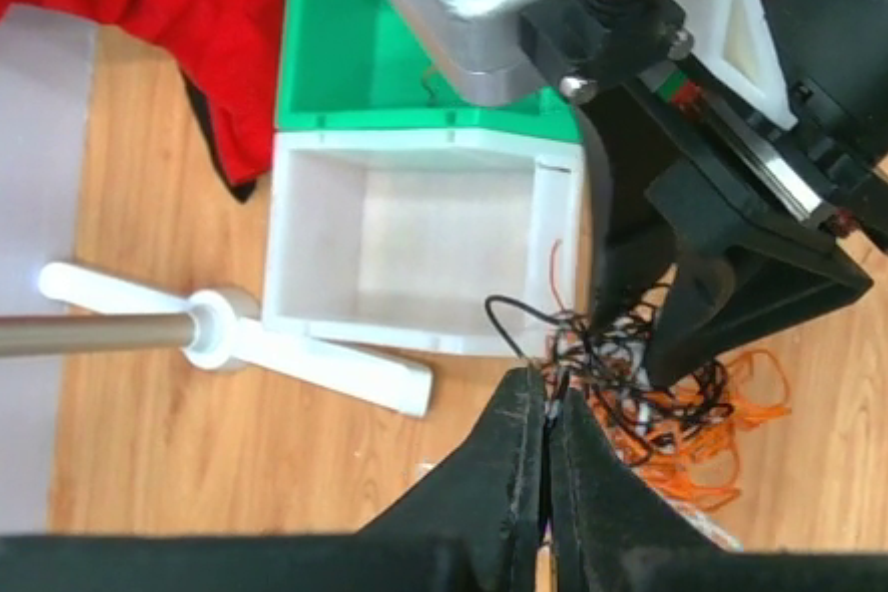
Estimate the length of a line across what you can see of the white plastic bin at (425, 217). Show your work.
Real size: about 11.9 cm
Opposite edges: (416, 347), (431, 129)
Apparent size = sqrt((431 - 416)^2 + (347 - 129)^2) = 219 px
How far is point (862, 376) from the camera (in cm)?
44.7
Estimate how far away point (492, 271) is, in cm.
54.0
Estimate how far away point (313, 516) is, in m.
0.59
